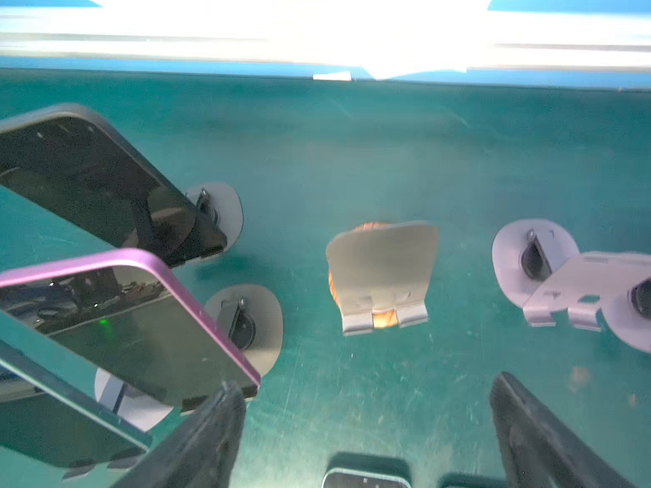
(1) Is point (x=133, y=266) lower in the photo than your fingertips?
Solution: Nope.
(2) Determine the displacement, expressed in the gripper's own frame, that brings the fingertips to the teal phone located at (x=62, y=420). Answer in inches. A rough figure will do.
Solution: Left: 7 inches, then down: 3 inches, then forward: 2 inches.
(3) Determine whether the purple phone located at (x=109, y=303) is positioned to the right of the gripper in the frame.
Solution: Nope.
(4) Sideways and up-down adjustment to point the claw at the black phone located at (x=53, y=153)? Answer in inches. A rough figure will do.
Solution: Left: 7 inches, then up: 2 inches.
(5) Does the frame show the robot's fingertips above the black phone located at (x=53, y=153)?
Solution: Nope.
